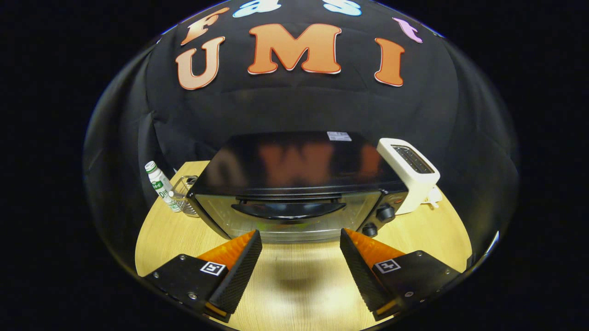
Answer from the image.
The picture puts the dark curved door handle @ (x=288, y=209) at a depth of 0.166 m.
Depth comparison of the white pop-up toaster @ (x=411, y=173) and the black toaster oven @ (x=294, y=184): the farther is the white pop-up toaster.
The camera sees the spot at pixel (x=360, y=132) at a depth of 0.611 m.
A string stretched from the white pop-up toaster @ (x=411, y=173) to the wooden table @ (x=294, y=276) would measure 0.340 m.
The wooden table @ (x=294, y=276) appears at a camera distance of 0.226 m.
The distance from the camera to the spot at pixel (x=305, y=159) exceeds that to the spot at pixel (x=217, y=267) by 0.171 m.
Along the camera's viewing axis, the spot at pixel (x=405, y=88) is 0.447 m out.
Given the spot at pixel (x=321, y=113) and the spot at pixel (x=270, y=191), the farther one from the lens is the spot at pixel (x=321, y=113).
